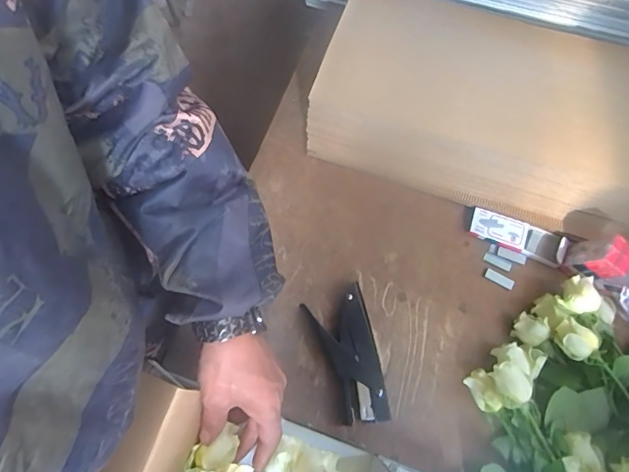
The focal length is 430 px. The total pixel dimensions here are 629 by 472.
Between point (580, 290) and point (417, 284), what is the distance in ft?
0.58

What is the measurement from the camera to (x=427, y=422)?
48.2 cm

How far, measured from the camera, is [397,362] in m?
0.51

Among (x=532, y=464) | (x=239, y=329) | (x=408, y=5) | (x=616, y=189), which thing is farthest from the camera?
(x=408, y=5)

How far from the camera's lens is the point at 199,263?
0.34 m

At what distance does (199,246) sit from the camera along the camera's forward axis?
344mm

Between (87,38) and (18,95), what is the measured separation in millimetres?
85

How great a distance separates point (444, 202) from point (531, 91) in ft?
0.54

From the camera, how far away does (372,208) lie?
0.57 meters

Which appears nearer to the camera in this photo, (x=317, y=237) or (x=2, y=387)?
(x=2, y=387)

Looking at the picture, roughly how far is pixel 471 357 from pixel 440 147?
25.2cm

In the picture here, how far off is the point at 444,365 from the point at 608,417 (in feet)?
0.56

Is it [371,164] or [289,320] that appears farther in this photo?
[371,164]

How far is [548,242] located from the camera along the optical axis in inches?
22.16

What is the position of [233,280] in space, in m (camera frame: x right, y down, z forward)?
(-0.067, 0.036, 0.355)

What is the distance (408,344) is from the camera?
1.674 ft

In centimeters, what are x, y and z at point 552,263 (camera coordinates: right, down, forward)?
(29.3, 3.4, 53.1)

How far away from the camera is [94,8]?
0.25 m

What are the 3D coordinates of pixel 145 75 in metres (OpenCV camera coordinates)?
(-0.117, -0.111, 0.299)

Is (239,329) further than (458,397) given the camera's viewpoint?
No

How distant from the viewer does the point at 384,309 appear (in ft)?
1.72

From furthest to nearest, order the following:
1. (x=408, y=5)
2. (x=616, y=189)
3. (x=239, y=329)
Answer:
(x=408, y=5)
(x=616, y=189)
(x=239, y=329)

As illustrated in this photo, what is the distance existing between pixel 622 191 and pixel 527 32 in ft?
0.77
